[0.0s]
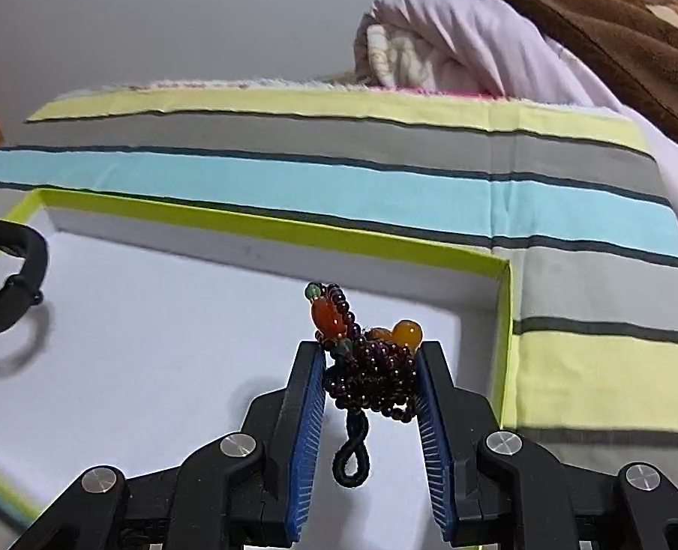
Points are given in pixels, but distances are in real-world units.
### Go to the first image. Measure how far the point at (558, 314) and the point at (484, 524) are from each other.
approx 14.6 cm

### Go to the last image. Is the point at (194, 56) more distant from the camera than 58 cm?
Yes.

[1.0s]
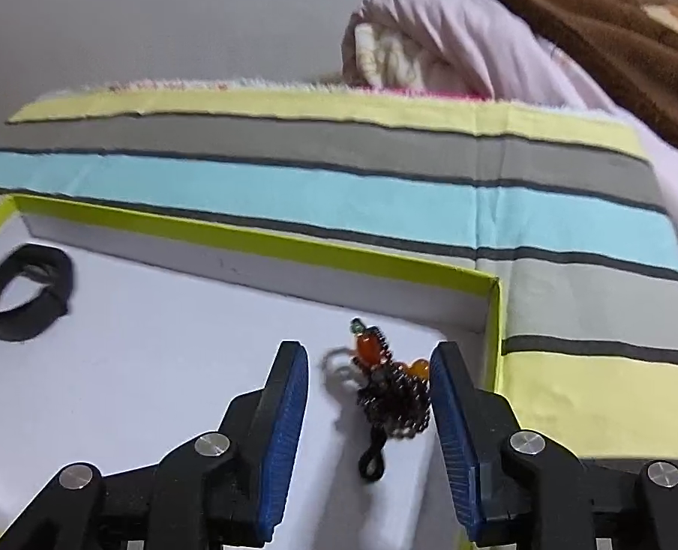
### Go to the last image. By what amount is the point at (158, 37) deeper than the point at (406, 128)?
74.8 cm farther.

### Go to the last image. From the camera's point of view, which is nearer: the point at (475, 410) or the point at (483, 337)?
Closer: the point at (475, 410)

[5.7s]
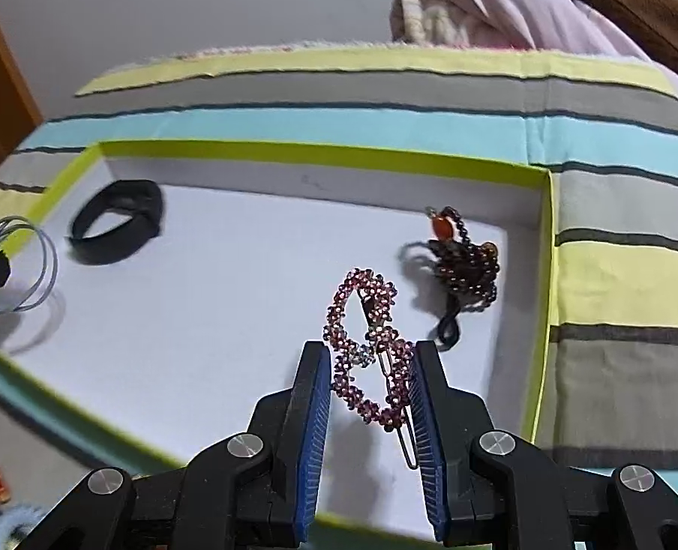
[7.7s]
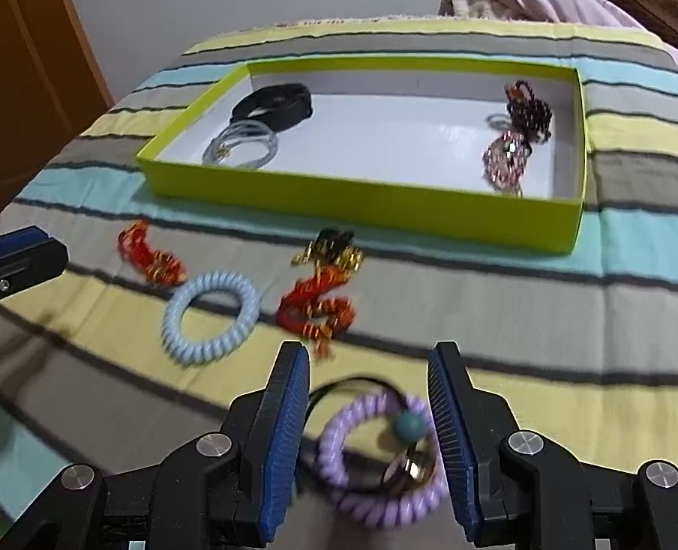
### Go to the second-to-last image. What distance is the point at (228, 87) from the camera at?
The point at (228, 87) sits about 35.2 cm away.

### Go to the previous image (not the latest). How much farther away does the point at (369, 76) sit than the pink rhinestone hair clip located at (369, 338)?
The point at (369, 76) is 18.7 cm farther back.

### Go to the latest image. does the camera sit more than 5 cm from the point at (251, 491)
Yes.

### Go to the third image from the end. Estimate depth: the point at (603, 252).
Roughly 20.2 cm from the viewpoint.

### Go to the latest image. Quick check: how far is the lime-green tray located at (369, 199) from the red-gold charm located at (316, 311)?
My estimate is 6.3 cm.

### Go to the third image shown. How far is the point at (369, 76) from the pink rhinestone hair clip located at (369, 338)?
Around 24.9 cm.

